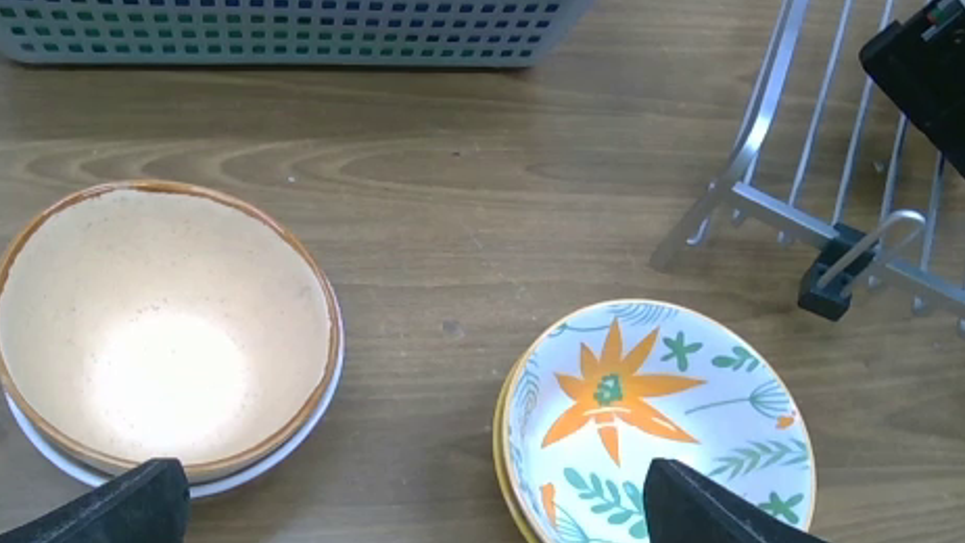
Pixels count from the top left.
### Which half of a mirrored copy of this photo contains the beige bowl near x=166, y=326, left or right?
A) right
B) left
A

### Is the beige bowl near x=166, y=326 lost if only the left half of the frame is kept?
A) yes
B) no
B

